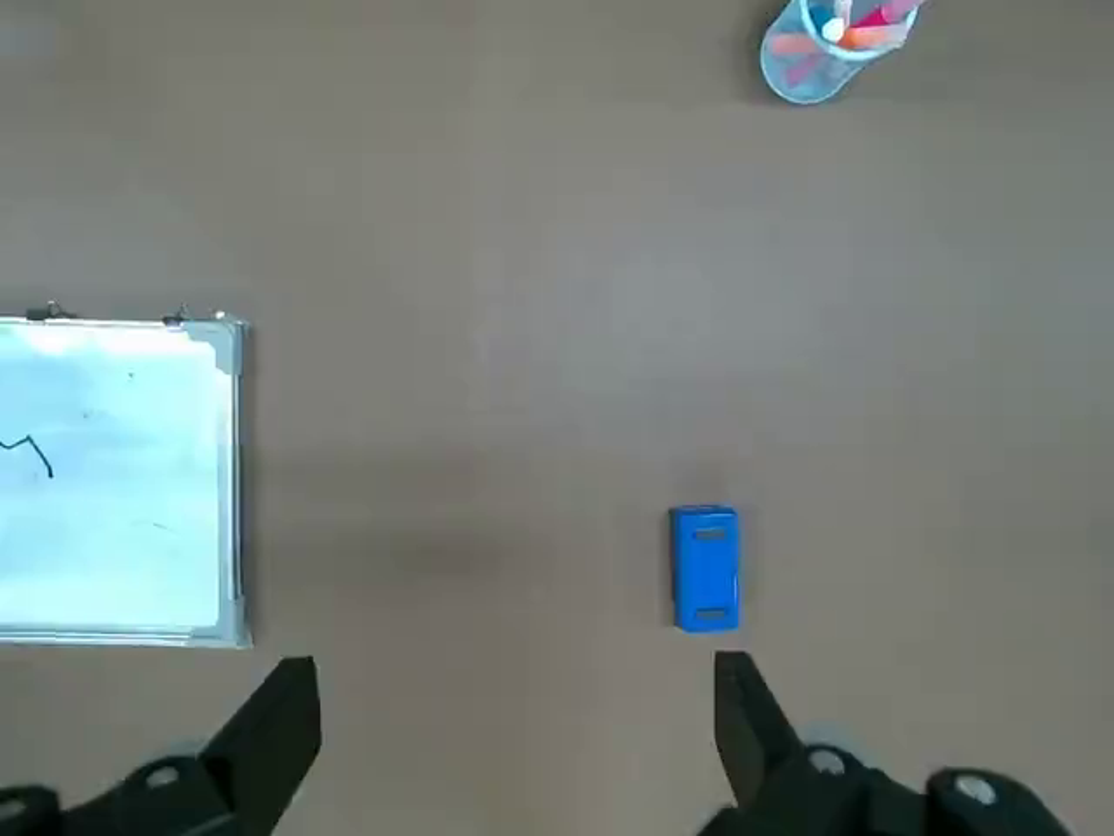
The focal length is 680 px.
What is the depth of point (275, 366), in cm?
60.8
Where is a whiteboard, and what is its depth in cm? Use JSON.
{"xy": [117, 410], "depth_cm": 59.9}
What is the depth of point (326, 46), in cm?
58.8
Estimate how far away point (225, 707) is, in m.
0.630
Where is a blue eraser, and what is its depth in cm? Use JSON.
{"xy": [702, 530], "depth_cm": 59.0}
